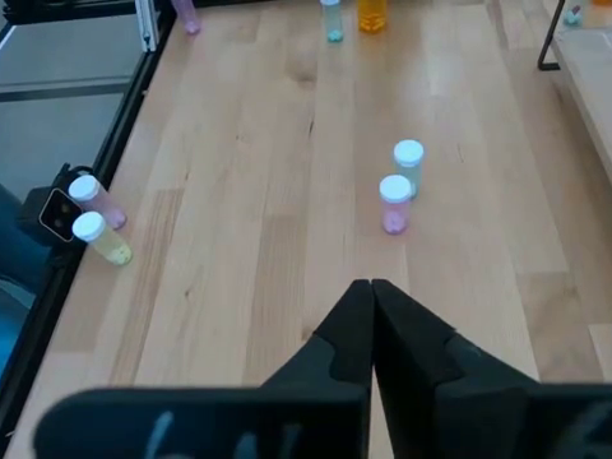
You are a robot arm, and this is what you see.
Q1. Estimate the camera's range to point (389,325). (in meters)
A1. 0.085 meters from the camera.

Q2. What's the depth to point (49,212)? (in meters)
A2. Somewhere near 0.413 meters.

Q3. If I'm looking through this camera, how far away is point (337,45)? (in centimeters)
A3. About 56.6 centimeters.

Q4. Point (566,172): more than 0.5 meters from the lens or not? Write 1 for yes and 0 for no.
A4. 0

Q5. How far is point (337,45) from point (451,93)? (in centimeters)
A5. I'd say 18.3 centimeters.

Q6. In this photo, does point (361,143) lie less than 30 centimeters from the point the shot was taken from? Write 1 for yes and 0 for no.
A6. 0

